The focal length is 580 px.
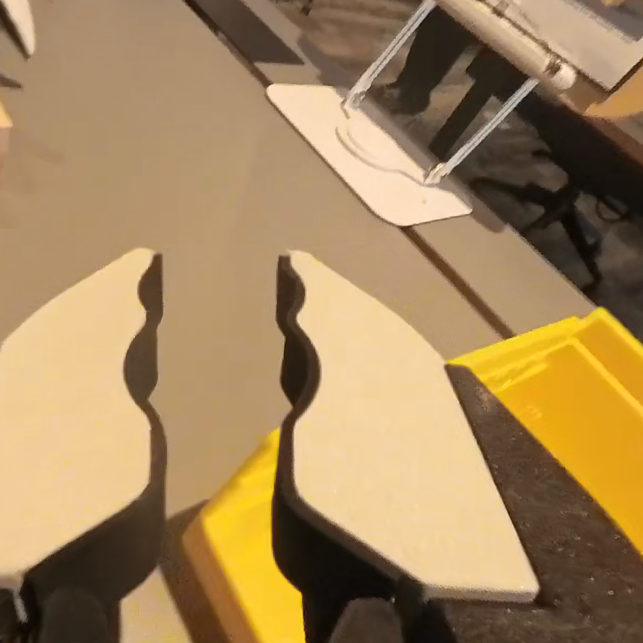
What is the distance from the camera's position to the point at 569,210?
2.538 m

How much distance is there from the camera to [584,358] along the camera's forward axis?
0.413 m

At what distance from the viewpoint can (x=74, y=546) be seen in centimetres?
6.2

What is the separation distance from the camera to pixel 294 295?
110mm

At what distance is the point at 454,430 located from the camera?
8.5 centimetres

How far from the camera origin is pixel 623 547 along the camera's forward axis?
0.243 feet

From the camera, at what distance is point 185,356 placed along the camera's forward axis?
0.346 meters

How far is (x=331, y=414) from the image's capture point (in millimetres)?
84

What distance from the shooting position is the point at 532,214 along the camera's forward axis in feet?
9.093

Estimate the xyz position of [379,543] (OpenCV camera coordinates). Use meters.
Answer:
(0.005, 0.025, 0.068)
